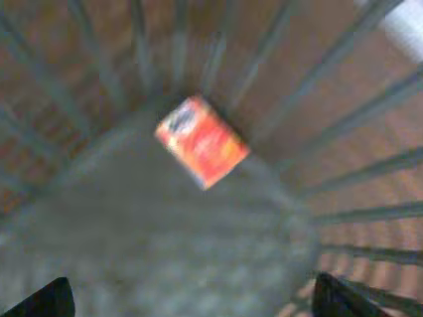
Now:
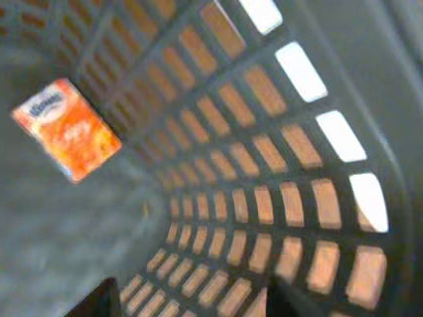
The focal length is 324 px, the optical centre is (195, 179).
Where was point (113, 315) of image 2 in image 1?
on the gripper
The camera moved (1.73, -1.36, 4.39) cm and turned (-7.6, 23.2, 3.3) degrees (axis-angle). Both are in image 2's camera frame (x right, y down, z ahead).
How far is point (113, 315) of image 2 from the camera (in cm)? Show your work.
Same point in image 1: it moves with the camera, so can't triangulate
Estimated depth ≈ 8.8 cm
